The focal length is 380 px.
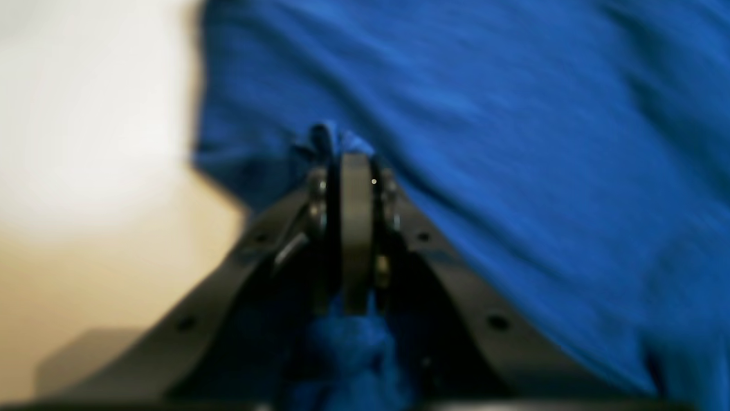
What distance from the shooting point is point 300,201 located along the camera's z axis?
0.099 meters

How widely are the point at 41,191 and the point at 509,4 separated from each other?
0.211m

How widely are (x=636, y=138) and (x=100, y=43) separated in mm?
245

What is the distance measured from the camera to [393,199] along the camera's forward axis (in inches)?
3.96

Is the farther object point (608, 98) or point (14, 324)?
point (608, 98)

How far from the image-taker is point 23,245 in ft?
0.399

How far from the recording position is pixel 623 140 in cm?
19.1

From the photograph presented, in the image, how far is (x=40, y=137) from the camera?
4.98 inches

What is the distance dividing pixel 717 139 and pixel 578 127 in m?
0.081

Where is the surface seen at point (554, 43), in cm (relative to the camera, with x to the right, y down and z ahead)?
(9.3, -7.9, 18.7)

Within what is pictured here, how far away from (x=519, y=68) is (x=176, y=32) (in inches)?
5.95

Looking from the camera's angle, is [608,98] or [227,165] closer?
[227,165]

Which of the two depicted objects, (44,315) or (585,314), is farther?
(585,314)

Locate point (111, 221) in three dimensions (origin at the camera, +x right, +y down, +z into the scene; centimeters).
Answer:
(-9.0, 0.6, 12.9)

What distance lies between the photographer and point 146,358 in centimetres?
5.4

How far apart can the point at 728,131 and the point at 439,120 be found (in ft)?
0.544

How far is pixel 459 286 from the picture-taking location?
71 mm

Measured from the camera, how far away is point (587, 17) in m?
0.193

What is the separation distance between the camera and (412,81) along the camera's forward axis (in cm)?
15.7

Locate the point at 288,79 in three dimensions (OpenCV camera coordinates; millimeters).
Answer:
(-29, -48, 142)

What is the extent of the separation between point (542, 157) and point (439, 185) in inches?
2.35
